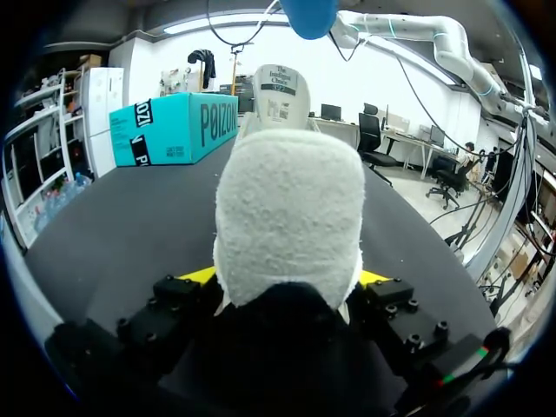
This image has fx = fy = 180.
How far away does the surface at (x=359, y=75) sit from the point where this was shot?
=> 245.0 centimetres.
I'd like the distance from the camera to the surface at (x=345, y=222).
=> 6.1 centimetres.
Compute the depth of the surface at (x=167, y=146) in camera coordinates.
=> 33.1 centimetres.
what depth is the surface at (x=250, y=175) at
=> 5.8 centimetres.
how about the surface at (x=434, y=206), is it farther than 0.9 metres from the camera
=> Yes.
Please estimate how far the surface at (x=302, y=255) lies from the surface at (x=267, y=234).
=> 1.4 centimetres.
